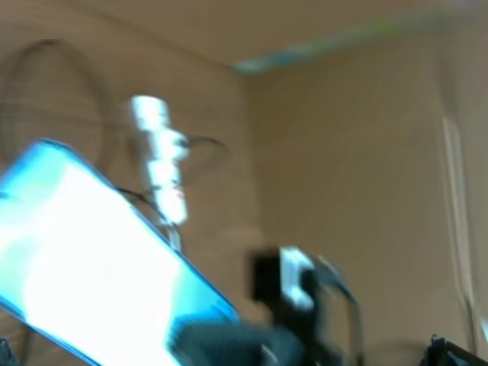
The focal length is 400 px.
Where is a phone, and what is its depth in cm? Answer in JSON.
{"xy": [55, 249], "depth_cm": 18.7}
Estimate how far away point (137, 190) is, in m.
0.62
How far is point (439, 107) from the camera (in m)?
0.81
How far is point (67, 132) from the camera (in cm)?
51.4
